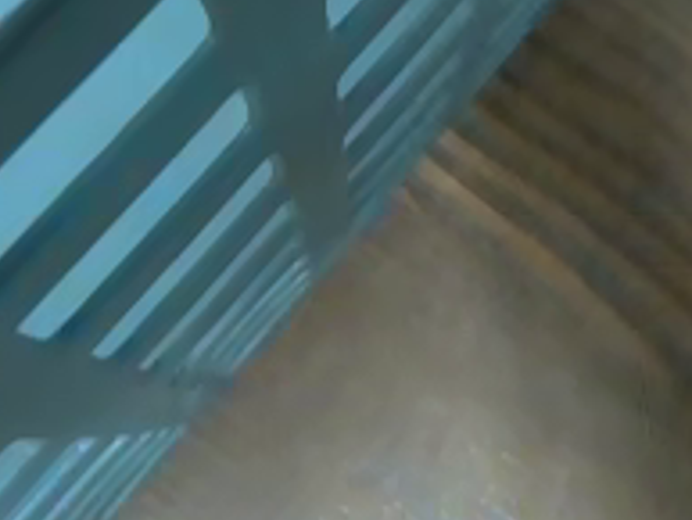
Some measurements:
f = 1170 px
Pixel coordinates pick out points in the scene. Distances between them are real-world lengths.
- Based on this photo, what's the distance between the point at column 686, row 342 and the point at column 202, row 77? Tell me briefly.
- That's roughly 0.216 meters.
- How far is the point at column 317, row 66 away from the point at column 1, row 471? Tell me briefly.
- My estimate is 0.051 meters.
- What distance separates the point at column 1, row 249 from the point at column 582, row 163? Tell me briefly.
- Approximately 0.226 meters.
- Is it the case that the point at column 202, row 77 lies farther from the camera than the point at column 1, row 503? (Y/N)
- N
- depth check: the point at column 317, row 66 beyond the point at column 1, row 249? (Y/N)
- Y
